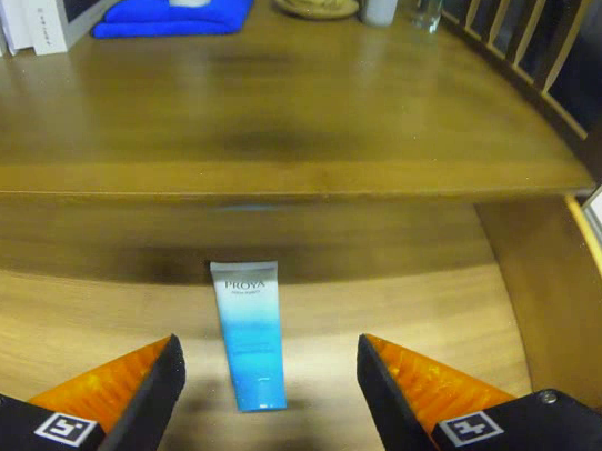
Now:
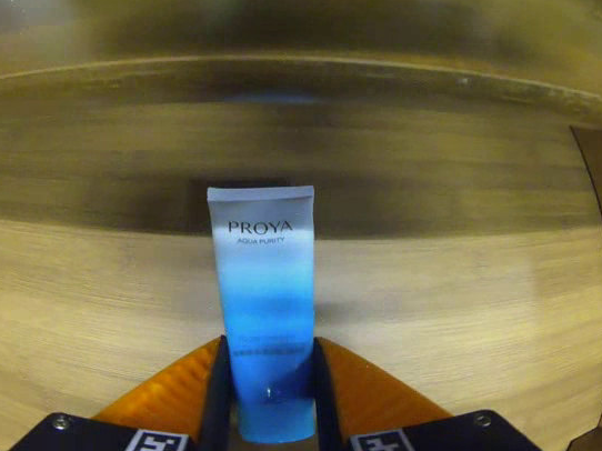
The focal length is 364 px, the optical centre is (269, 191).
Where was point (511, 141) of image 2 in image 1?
[416, 210]
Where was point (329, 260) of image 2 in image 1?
[285, 299]
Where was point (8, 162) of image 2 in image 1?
[47, 234]
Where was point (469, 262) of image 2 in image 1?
[382, 296]
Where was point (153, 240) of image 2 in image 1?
[165, 289]
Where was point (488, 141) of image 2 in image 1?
[396, 213]
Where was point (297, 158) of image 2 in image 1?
[258, 234]
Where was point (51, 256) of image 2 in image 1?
[90, 301]
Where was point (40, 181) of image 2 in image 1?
[77, 249]
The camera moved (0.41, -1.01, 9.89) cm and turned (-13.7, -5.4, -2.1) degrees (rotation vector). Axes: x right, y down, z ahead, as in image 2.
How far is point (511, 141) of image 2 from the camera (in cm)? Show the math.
In image 1: (416, 210)
Lens distortion: too large to triangulate
Estimated depth ≈ 20.6 cm
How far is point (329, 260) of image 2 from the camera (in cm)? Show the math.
In image 1: (285, 299)
Lens distortion: too large to triangulate
Estimated depth ≈ 17.2 cm
